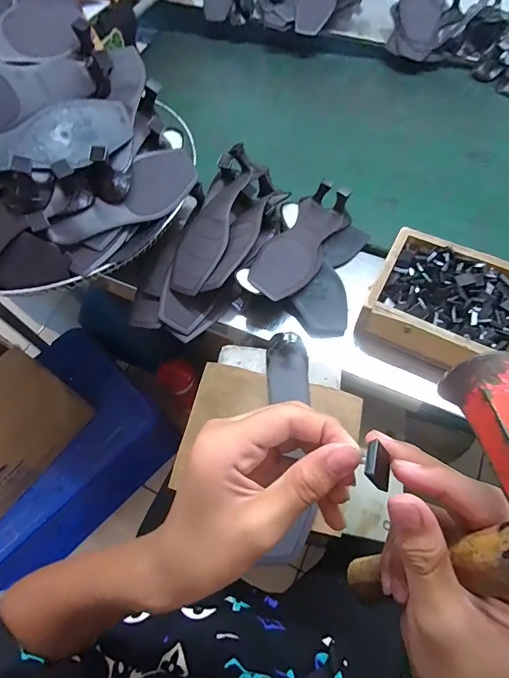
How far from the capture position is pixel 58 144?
0.46 m

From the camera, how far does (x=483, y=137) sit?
0.69 metres

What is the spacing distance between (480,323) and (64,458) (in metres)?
0.94

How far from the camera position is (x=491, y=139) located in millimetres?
689

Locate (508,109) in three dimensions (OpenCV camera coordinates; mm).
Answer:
(482, -434, 729)

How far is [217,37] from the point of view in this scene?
0.98 m

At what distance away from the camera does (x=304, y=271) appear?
0.53 m

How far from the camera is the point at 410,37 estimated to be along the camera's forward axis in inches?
32.59

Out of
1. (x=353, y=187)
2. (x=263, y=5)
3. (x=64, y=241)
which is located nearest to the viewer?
(x=64, y=241)

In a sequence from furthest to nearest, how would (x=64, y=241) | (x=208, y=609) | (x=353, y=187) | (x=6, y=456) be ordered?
(x=6, y=456), (x=353, y=187), (x=64, y=241), (x=208, y=609)

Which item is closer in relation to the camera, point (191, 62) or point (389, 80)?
point (389, 80)

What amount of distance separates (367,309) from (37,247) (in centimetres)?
40.6

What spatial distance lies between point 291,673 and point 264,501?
0.31 metres

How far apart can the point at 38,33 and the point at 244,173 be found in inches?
13.32

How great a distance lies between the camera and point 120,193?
478 mm

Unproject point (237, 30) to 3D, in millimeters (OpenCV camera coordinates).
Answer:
(-41, -752, 937)

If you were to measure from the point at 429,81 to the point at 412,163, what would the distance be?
24.2 cm

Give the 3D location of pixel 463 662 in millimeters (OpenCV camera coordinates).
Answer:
(92, 141, 168)

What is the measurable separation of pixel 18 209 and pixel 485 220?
2.361 feet

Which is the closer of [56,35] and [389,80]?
[56,35]

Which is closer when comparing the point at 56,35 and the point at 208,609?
the point at 208,609

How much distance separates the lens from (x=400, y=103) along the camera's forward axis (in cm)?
76.4

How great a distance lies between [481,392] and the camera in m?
0.17
